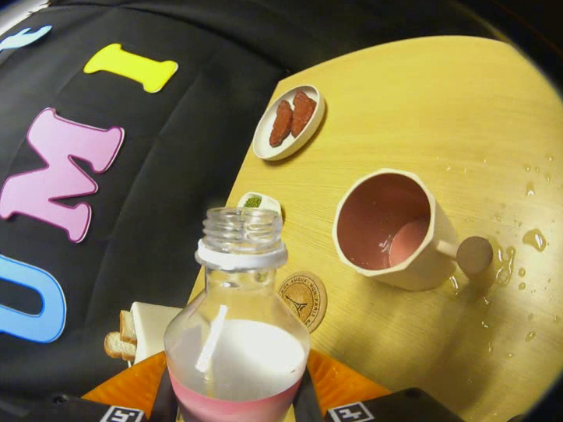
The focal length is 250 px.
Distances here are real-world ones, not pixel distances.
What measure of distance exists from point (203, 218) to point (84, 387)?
2.451 feet

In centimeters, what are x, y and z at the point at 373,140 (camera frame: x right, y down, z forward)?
(13.7, -12.1, 34.8)

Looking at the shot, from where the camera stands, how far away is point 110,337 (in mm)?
325

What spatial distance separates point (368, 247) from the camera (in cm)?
22.2

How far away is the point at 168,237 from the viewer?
2.047ft

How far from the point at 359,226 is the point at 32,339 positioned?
2.802ft

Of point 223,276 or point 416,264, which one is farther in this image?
point 416,264

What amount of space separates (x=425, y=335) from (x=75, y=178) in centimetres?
75.5

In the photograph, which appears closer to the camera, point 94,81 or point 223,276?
point 223,276

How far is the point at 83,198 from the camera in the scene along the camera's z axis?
50.0cm

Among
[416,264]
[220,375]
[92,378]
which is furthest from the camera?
[92,378]

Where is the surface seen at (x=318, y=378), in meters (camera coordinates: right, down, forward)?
(0.021, 0.085, 0.091)

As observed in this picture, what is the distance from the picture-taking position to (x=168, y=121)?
2.073 ft

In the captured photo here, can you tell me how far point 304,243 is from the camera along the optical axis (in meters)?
0.371

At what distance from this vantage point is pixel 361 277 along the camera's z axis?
27.3cm

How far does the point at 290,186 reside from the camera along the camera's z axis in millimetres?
459

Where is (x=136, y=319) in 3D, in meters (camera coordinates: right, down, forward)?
(-0.232, 0.199, 0.329)

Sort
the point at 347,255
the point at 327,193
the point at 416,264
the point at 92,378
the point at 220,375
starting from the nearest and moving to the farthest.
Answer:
the point at 220,375 → the point at 416,264 → the point at 347,255 → the point at 327,193 → the point at 92,378

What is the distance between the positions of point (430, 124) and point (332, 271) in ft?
0.851

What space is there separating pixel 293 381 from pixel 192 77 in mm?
867

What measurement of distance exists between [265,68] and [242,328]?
1.010 meters

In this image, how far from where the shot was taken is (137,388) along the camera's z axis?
68 mm

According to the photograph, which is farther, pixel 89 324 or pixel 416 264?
pixel 89 324
